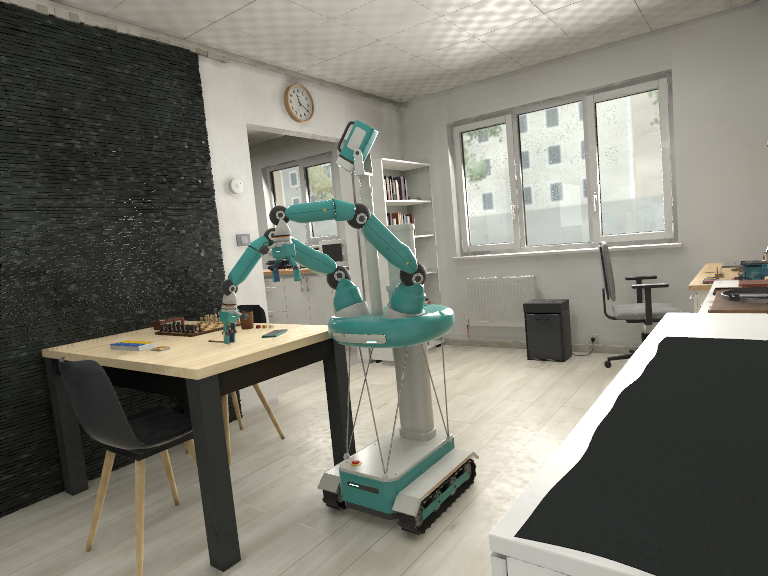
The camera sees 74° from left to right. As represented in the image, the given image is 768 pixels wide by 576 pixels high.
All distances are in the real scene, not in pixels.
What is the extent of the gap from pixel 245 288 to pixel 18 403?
4.938 ft

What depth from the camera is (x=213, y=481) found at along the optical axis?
1.82 metres

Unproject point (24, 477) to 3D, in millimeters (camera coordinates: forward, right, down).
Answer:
(2500, -1776, 936)

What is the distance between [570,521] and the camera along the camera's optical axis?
455 mm

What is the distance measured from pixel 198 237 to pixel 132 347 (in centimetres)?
122.1

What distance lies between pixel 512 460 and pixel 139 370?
1.77 m

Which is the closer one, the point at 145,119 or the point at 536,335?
the point at 145,119

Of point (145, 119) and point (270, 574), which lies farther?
point (145, 119)

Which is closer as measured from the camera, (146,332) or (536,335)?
(146,332)

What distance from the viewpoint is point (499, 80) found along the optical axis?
4611 millimetres

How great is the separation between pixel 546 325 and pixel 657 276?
946 mm

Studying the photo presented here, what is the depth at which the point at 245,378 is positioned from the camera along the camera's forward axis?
195.9 cm

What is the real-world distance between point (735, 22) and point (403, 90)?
8.572ft

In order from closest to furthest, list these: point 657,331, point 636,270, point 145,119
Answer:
point 657,331
point 145,119
point 636,270

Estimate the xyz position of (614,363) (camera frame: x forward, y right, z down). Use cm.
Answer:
(403.8, 184.0, 60.3)

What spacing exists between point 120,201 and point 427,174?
9.888 feet

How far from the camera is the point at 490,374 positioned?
4055 mm

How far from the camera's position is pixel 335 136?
175.09 inches

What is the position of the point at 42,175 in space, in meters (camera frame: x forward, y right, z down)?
(2.591, -1.749, -0.576)

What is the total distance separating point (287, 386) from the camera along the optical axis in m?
4.26

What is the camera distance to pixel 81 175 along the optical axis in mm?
2746

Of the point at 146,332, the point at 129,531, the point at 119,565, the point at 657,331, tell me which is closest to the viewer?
the point at 657,331

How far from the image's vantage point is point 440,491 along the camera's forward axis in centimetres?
211.0
